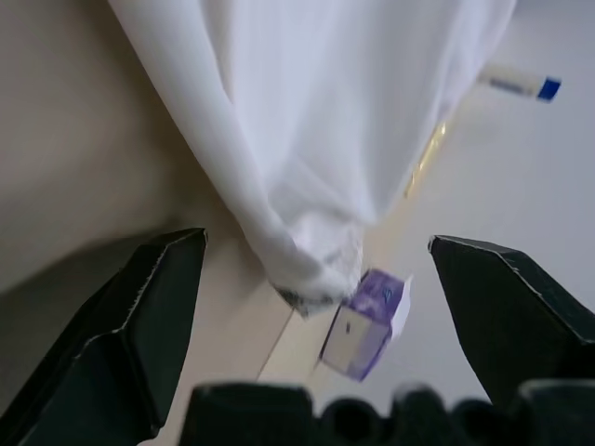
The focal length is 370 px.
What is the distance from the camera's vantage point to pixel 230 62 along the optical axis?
0.236 ft

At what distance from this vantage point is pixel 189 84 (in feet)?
0.220

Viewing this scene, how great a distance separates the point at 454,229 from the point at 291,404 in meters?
0.614

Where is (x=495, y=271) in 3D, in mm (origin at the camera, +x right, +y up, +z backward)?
(41, -10, -75)

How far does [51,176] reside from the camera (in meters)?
0.068

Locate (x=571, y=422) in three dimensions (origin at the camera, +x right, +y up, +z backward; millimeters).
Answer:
(36, -26, -47)

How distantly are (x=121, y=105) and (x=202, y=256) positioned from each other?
38 millimetres

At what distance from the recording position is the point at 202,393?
0.048 metres

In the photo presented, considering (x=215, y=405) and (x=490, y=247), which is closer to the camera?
(x=215, y=405)

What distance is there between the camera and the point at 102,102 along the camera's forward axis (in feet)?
0.230

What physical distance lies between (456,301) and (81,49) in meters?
0.097

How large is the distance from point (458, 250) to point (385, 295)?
0.334 meters

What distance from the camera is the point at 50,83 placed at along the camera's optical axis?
0.204 feet

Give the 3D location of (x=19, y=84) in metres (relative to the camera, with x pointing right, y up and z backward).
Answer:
(-0.044, 0.022, -0.059)

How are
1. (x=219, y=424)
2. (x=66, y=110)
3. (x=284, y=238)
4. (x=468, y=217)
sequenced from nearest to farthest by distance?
(x=219, y=424), (x=66, y=110), (x=284, y=238), (x=468, y=217)

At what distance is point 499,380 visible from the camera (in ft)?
0.239

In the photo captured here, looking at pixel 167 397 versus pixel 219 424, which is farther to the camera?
pixel 167 397

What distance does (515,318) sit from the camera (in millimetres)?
68

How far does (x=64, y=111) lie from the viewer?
0.215ft

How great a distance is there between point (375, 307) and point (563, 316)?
13.68 inches

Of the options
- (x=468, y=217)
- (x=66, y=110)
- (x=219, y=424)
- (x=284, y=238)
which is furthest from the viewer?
(x=468, y=217)

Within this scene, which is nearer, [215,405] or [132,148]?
[215,405]
